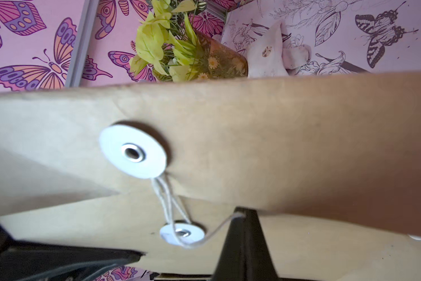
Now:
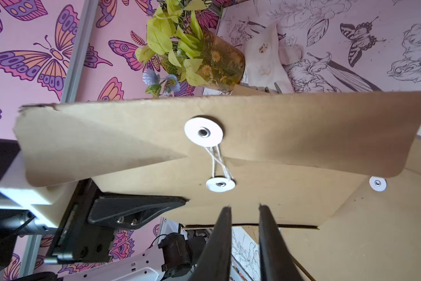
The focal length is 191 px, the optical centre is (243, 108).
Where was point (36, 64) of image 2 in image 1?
[35, 78]
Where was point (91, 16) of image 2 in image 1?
[89, 27]
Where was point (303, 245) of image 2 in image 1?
out of view
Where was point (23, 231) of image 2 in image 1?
moved
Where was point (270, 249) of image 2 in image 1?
on the gripper
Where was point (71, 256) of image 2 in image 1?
moved
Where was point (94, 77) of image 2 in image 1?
hidden
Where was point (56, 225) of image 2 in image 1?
out of view
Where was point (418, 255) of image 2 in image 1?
out of view
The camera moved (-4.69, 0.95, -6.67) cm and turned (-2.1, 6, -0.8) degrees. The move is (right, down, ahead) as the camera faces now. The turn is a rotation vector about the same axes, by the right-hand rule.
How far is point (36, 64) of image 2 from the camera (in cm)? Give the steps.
In image 1: (35, 78)
Lens distortion: small
Corrected for the turn = (35, 78) rotated by (2.1, -6, 0.8) degrees = (-16, 63)
Parallax in x = -16 − 36 = -52 px
Pixels from centre = -16 − 243 = -259 px
Depth = (focal length × move right − pixels from centre × move ahead) ÷ parallax = (191 × (-4.69) − (-259) × (-6.67)) ÷ (-52) = (-895.79 − 1727.53) ÷ (-52) = -2623.32 ÷ (-52) = 50.4 cm
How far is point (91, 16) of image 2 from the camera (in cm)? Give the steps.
In image 1: (89, 27)
Lens distortion: small, but non-square pixels can throw off triangulation
Estimated depth ≈ 54.3 cm
